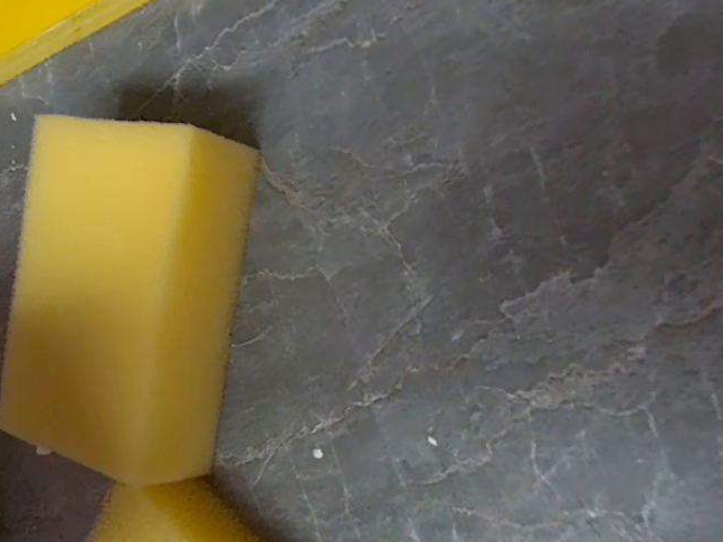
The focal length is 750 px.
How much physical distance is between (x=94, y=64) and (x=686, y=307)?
22.4cm

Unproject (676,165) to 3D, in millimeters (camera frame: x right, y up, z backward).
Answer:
(75, 23, -173)

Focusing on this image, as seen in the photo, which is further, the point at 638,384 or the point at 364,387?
the point at 364,387

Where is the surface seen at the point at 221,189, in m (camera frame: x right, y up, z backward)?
(-0.040, 0.022, -0.229)

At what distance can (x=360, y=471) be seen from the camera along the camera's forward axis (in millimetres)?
214

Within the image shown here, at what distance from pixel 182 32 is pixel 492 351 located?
0.494ft

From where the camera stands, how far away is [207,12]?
0.26 meters

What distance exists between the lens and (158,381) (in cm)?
22.0

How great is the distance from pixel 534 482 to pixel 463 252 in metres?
0.06

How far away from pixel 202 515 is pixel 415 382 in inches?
2.94

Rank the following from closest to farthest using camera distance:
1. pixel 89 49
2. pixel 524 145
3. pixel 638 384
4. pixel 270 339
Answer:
pixel 638 384 < pixel 524 145 < pixel 270 339 < pixel 89 49

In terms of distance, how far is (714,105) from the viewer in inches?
6.68

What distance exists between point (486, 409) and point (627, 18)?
0.320 feet

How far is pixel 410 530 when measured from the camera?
0.20 m

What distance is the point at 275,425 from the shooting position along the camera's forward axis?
23.1 cm

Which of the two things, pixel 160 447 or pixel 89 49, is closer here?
pixel 160 447

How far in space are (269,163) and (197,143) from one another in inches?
1.08

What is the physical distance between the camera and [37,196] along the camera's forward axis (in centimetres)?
25.2

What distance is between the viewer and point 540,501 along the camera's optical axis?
18.5 cm

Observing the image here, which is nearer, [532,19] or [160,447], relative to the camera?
[532,19]

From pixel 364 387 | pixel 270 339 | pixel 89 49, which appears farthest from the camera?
pixel 89 49

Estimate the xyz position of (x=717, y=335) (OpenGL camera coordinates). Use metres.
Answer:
(0.082, -0.014, -0.165)

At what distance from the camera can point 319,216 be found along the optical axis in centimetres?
22.9
